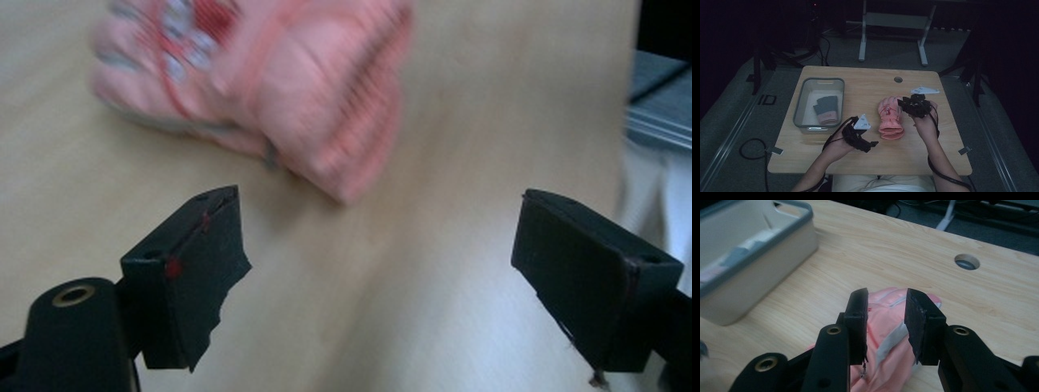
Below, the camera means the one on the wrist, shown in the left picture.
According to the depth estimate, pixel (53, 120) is 10.0 inches from the camera.
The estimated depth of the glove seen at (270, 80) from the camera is 6.5 inches.
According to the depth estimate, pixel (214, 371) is 6.6 inches from the camera.
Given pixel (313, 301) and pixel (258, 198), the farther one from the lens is pixel (258, 198).
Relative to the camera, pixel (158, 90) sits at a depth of 8.2 inches.
